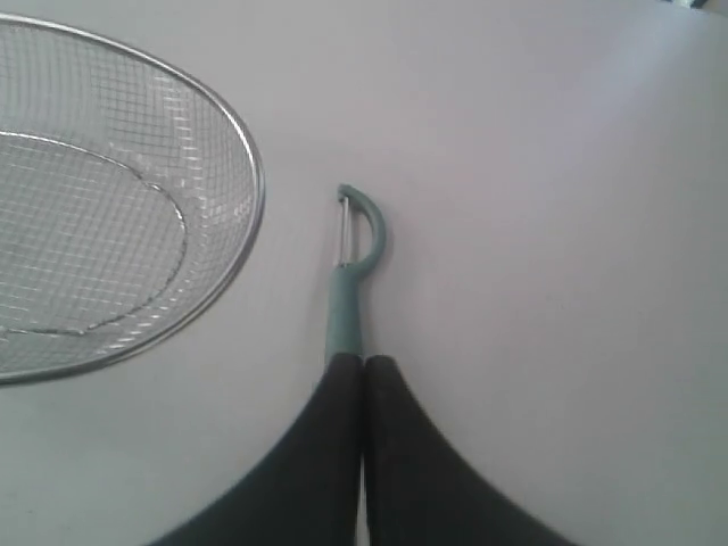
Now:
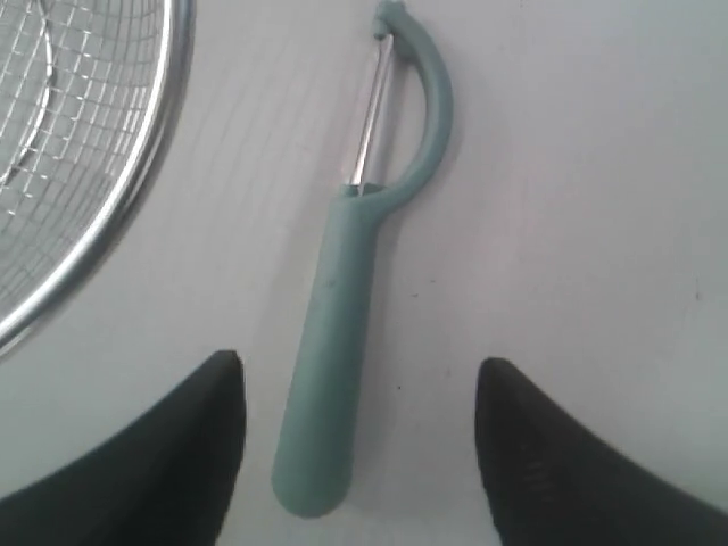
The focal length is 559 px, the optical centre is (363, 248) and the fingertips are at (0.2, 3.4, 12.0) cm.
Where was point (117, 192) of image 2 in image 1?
[243, 245]
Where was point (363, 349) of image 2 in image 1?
[362, 341]
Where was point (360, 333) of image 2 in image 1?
[357, 330]
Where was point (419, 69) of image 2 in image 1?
[364, 213]
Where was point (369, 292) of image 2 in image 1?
[359, 311]
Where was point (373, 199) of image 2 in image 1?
[353, 267]
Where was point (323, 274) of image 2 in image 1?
[333, 306]
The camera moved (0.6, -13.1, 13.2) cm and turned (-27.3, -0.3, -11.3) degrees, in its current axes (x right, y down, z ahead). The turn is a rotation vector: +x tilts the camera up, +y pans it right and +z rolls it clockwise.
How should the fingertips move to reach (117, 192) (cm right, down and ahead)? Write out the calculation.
In image 1: (243, 245)
Lens distortion: small
With the camera's turn undone = (243, 245) rotated by (27.3, 0.3, 11.3) degrees = (262, -71)
Disparity in y = -71 - 192 = -263 px
Pixels from centre = -71 - 248 = -319 px
Depth = (focal length * move down - pixels from centre * move ahead) / disparity = (559 * (-13.1) - (-319) * 13.2) / (-263) = (-7322.9 - (-4210.8)) / (-263) = -3112.1 / (-263) = 11.8 cm
Right of the camera = (x - centre x) * depth / focal length = (117 - 363) * 11.8 / 559 = -5.2 cm
Down from the camera = (y - centre y) * depth / focal length = (192 - 248) * 11.8 / 559 = -1.2 cm
From the fingertips = (right, down, depth) - fingertips = (-5.2, -1.2, 11.8) - (0.2, 3.4, 12.0) = (-5.4, -4.6, -0.2) cm
Between the fingers? no
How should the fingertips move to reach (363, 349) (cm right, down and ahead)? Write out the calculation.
In image 1: (362, 341)
Lens distortion: small
With the camera's turn undone = (362, 341) rotated by (27.3, 0.3, 11.3) degrees = (373, 68)
Disparity in y = 68 - 349 = -281 px
Pixels from centre = 68 - 248 = -180 px
Depth = (focal length * move down - pixels from centre * move ahead) / disparity = (559 * (-13.1) - (-180) * 13.2) / (-281) = (-7322.9 - (-2376)) / (-281) = -4946.9 / (-281) = 17.6 cm
Right of the camera = (x - centre x) * depth / focal length = (363 - 363) * 17.6 / 559 = 0.0 cm
Down from the camera = (y - centre y) * depth / focal length = (349 - 248) * 17.6 / 559 = 3.2 cm
From the fingertips = (right, down, depth) - fingertips = (0.0, 3.2, 17.6) - (0.2, 3.4, 12.0) = (-0.2, -0.2, 5.6) cm
Between the fingers? no
